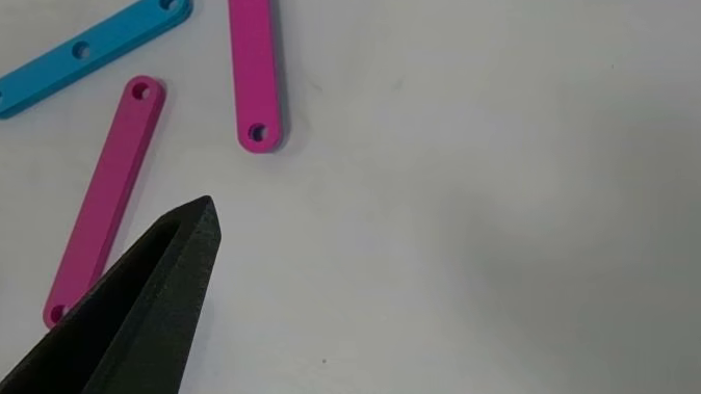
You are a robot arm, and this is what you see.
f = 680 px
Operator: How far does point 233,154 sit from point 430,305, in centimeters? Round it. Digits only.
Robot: 12
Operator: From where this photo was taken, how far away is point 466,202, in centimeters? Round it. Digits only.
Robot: 30
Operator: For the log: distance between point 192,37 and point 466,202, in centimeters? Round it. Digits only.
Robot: 16
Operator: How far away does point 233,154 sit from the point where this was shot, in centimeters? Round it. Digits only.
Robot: 34
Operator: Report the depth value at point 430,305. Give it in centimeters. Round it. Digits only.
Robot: 30
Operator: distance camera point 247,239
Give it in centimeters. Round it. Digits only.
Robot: 32
